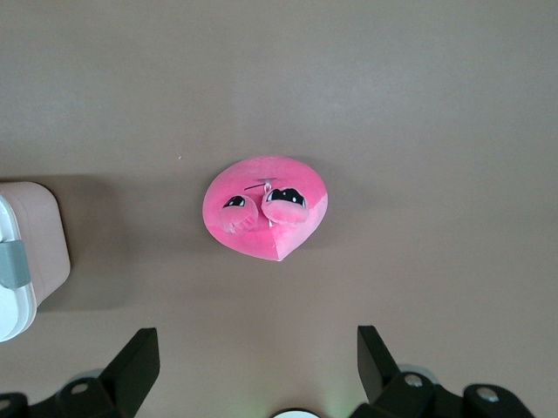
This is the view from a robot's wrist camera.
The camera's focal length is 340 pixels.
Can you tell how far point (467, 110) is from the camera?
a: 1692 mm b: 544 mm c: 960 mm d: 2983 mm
b
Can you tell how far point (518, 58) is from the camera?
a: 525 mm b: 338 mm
a
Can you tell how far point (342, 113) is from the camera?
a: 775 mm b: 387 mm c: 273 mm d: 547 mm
d
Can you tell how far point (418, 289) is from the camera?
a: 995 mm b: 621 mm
b
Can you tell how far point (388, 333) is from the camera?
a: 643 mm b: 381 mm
a
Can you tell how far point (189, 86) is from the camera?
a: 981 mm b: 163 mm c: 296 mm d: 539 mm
d
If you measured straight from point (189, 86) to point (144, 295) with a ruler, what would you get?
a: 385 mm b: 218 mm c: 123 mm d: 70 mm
a
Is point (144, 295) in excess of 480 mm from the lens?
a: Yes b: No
a
